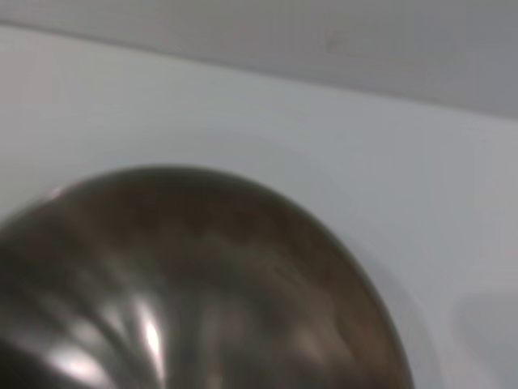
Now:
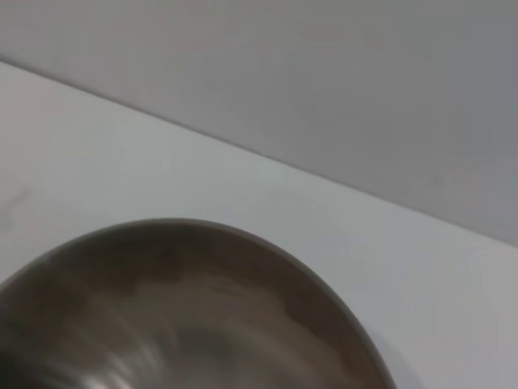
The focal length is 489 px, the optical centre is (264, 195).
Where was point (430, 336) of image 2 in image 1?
[337, 199]
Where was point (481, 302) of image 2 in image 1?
[387, 158]
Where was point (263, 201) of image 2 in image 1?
[158, 96]
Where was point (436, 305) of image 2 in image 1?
[342, 169]
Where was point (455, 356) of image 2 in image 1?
[362, 213]
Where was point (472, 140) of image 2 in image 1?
out of view
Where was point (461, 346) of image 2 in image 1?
[368, 203]
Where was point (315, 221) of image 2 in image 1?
[215, 108]
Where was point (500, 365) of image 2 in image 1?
[407, 214]
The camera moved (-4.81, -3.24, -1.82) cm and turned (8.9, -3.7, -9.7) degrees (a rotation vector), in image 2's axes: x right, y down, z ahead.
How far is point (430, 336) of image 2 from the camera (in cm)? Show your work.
Match in image 1: (337, 199)
Lens distortion: small
Corrected for the turn = (337, 199) rotated by (-8.9, 3.7, 9.7) degrees = (363, 291)
Disparity in x = 363 - 430 = -67 px
Pixels from centre = 363 - 264 = 99 px
Depth = (focal length * move right - pixels from centre * move ahead) / disparity = (489 * (-4.81) - 99 * (-1.82)) / (-67) = (-2352.09 - (-180.18)) / (-67) = -2171.91 / (-67) = 32.4 cm
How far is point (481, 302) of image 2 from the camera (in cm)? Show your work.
Match in image 1: (387, 158)
Lens distortion: small
Corrected for the turn = (387, 158) rotated by (-8.9, 3.7, 9.7) degrees = (420, 258)
Disparity in x = 420 - 481 = -61 px
Pixels from centre = 420 - 264 = 156 px
Depth = (focal length * move right - pixels from centre * move ahead) / disparity = (489 * (-4.81) - 156 * (-1.82)) / (-61) = (-2352.09 - (-283.92)) / (-61) = -2068.17 / (-61) = 33.9 cm
